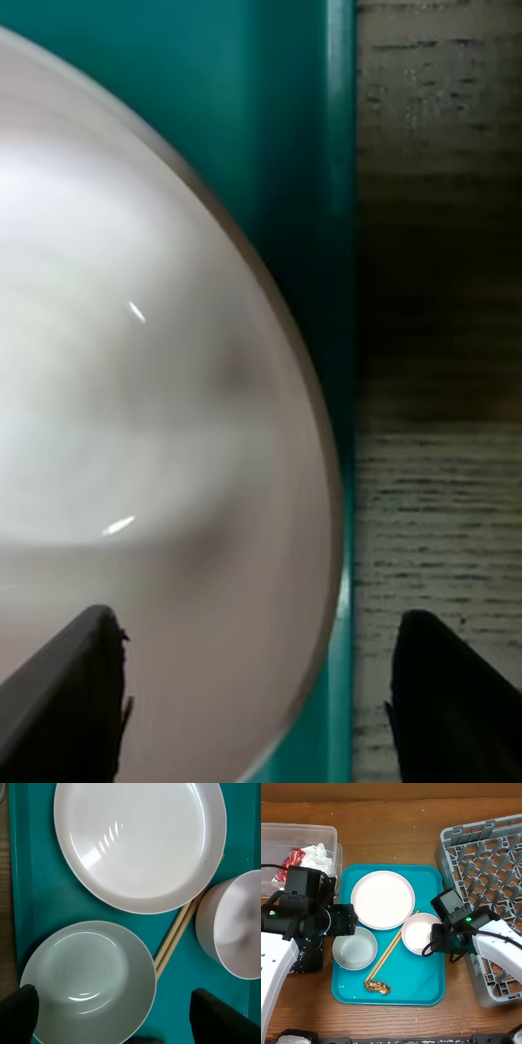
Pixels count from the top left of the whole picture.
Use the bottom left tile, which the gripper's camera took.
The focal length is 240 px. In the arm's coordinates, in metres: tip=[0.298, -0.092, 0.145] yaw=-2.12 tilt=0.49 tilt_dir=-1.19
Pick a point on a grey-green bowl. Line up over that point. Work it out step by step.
Grey-green bowl: pixel (89, 975)
Going straight down, the gripper lands at: (69, 939)
Error right in the picture ≈ 0.021 m
Error up in the picture ≈ -0.040 m
Picture right, in the arm's axes = (cos(yaw), sin(yaw)) = (cos(-2.12), sin(-2.12)) = (-0.522, -0.853)
Picture up, in the arm's axes = (-sin(yaw), cos(yaw)) = (0.853, -0.522)
Move = error right × picture right + error up × picture up = 0.021 × (-0.522, -0.853) + (-0.040) × (0.853, -0.522) = (-0.045, 0.003) m
Target = tip + move = (0.298, -0.092) + (-0.045, 0.003) = (0.253, -0.089) m
Distance to move = √((-0.045)² + 0.003²) = 0.045 m
Already lined up (within 0.02 m)? 0.045 ≥ 0.02, so no
